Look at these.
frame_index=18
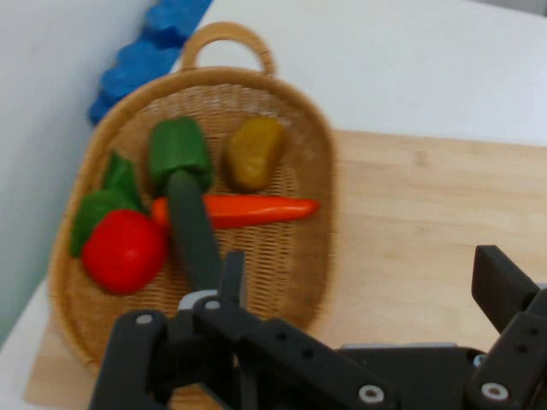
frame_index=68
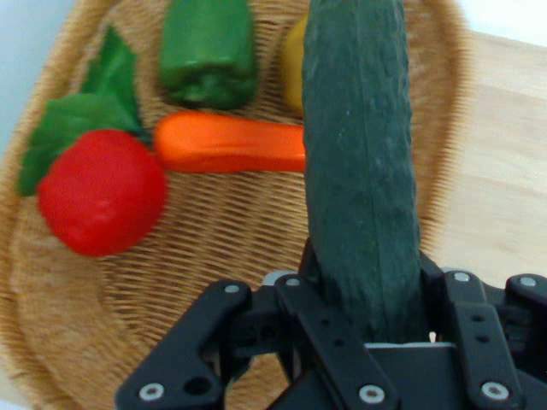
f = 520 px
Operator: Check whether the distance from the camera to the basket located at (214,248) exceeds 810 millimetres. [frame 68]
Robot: no
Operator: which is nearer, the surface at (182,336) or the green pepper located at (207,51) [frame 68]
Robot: the surface at (182,336)
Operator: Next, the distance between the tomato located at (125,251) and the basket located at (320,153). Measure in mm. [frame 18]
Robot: ~231 millimetres
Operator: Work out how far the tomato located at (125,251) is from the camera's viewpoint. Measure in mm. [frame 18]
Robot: ~484 millimetres
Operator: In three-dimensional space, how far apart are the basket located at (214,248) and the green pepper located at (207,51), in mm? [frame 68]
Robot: ~134 millimetres
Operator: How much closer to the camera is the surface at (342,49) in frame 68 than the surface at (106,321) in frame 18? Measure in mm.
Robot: 342 millimetres
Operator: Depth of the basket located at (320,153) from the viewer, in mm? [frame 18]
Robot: ~568 millimetres
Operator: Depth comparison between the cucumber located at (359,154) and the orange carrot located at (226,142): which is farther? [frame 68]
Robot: the orange carrot
